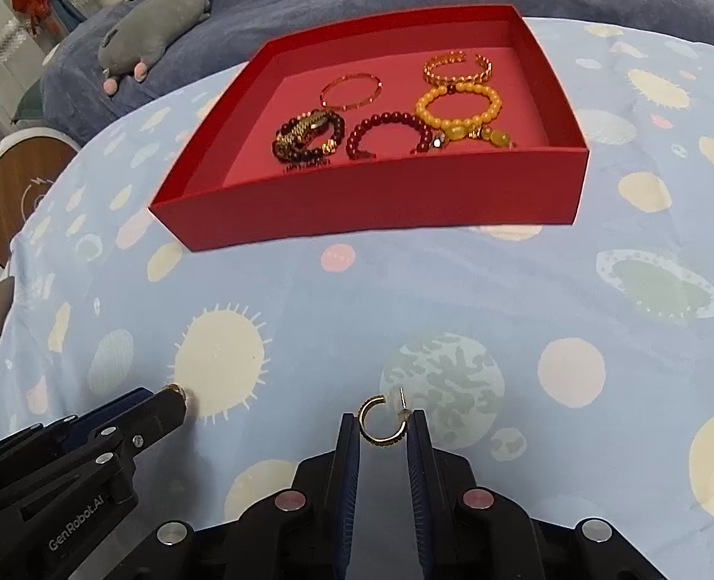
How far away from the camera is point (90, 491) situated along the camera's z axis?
0.08m

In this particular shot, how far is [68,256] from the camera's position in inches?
12.84

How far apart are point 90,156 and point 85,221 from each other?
23.6 centimetres

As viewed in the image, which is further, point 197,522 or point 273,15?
point 273,15

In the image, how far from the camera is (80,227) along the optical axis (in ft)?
1.15

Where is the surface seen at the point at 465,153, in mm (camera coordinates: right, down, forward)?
(44, -58, 152)

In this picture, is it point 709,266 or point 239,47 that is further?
point 239,47

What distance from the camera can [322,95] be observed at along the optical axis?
311mm

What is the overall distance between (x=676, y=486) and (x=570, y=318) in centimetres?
8.8

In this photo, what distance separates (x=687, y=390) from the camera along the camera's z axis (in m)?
0.12

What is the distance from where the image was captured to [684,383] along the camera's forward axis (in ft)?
0.38

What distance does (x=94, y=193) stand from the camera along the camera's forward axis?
387mm

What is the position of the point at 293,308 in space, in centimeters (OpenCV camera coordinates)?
(-3.2, 0.9, 19.5)

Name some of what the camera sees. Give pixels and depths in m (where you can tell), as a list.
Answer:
- grey plush toy (157, 30)
- red tray (382, 204): 0.188 m

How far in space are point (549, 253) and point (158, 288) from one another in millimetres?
239

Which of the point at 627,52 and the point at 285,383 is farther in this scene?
the point at 627,52

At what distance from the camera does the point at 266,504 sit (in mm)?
72

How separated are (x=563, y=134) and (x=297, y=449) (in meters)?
0.20
